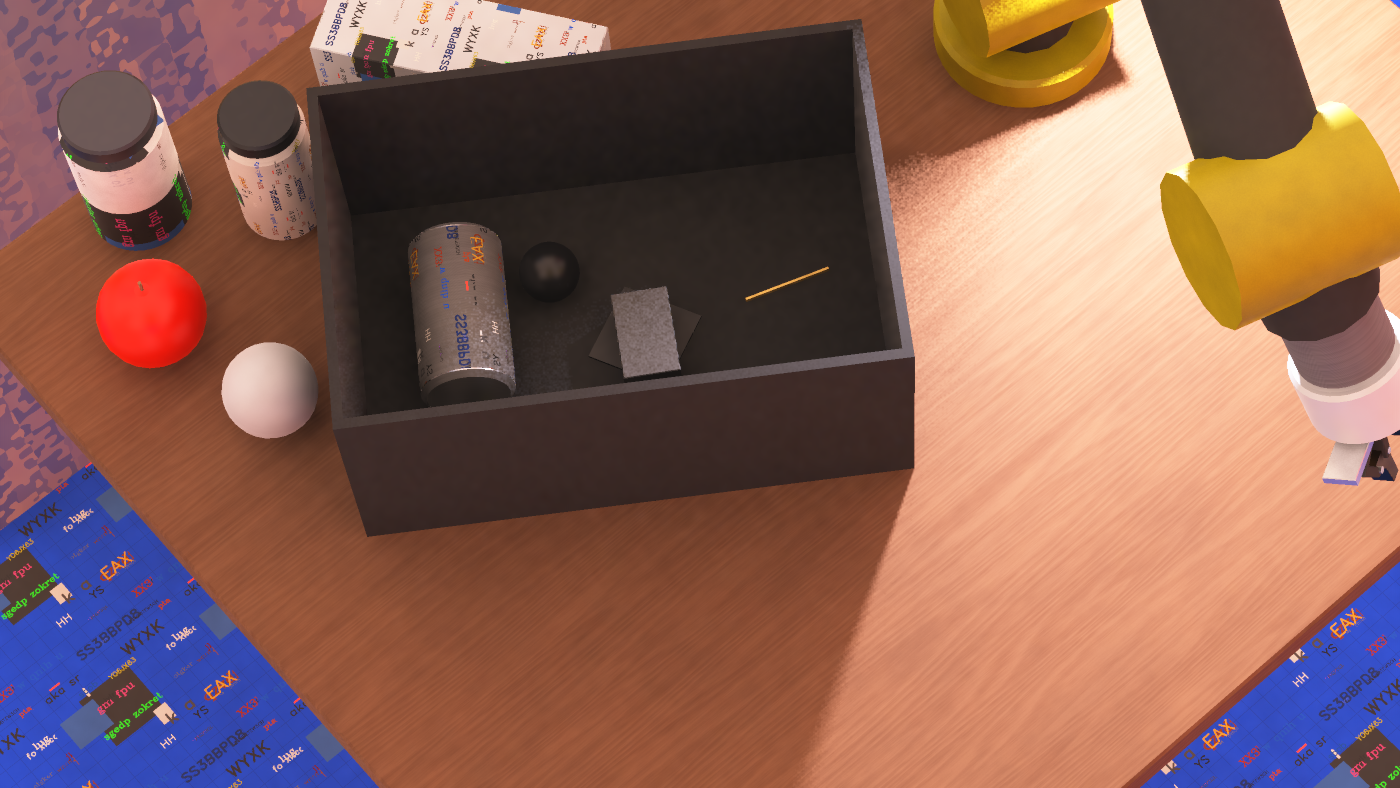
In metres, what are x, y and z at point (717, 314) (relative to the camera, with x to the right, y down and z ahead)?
(0.012, -0.056, 2.594)

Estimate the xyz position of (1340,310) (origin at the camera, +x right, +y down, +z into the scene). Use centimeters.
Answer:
(37.2, -4.8, 213.5)

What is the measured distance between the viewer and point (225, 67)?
322.8 centimetres

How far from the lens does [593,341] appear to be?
8.496ft

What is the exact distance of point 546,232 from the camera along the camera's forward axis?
263.1cm

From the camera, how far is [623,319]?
255.9cm

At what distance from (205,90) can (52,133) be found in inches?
6.72

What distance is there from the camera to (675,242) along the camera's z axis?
103.21 inches

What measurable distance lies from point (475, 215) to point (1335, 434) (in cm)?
70.3

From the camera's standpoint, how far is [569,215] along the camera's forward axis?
2636mm

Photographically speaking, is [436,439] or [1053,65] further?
[1053,65]

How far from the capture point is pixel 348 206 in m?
2.633

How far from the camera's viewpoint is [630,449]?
96.82 inches

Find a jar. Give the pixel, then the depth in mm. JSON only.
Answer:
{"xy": [123, 160], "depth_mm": 2534}

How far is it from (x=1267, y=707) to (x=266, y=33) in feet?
3.600

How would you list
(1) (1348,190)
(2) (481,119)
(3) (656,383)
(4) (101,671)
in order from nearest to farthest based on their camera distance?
(1) (1348,190) → (3) (656,383) → (2) (481,119) → (4) (101,671)

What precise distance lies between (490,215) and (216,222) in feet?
0.651

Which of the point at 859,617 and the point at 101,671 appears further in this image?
the point at 101,671
